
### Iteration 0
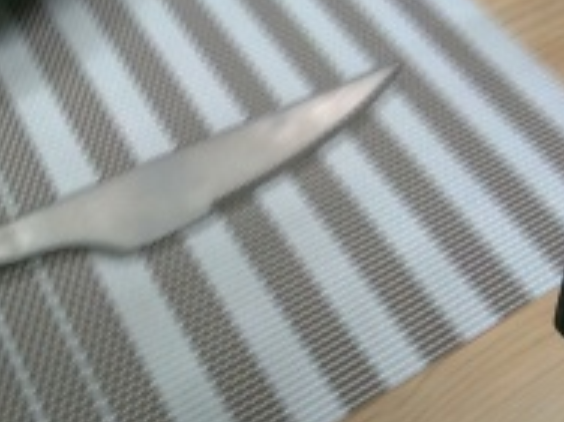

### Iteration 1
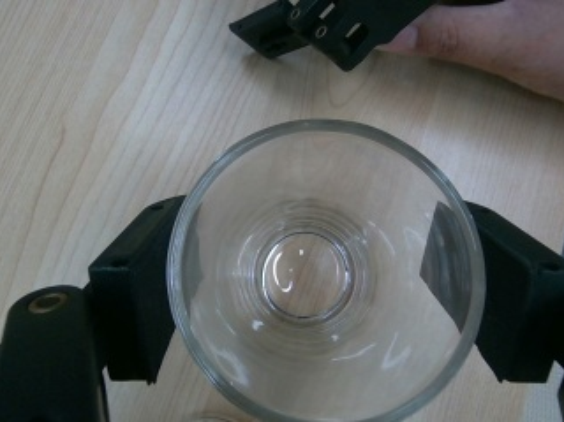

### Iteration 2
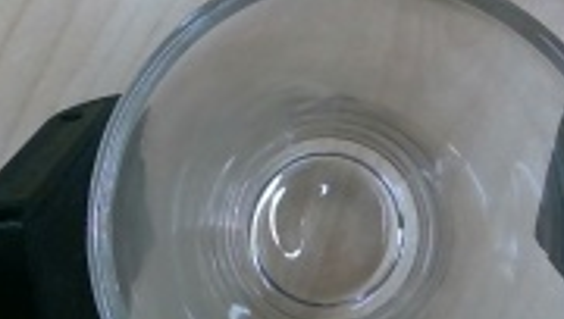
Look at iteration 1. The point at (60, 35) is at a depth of 207 millimetres.
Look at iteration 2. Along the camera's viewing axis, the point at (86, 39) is 211 millimetres out.

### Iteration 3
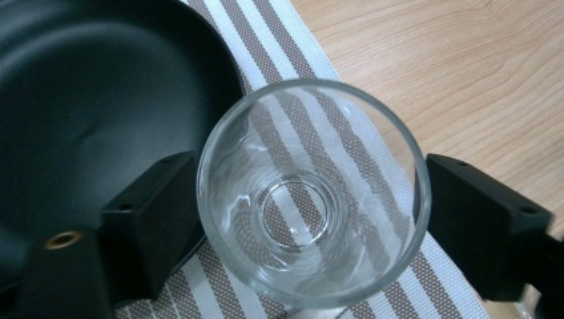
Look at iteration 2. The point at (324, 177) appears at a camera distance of 183 millimetres.
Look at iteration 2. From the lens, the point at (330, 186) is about 183 millimetres away.
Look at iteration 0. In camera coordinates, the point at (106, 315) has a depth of 148 millimetres.
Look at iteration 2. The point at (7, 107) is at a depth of 209 millimetres.
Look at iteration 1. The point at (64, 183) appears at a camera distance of 192 millimetres.
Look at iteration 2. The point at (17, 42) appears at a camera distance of 211 millimetres.
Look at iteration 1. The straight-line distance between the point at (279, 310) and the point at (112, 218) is 94 millimetres.
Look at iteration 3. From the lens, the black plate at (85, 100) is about 192 millimetres away.
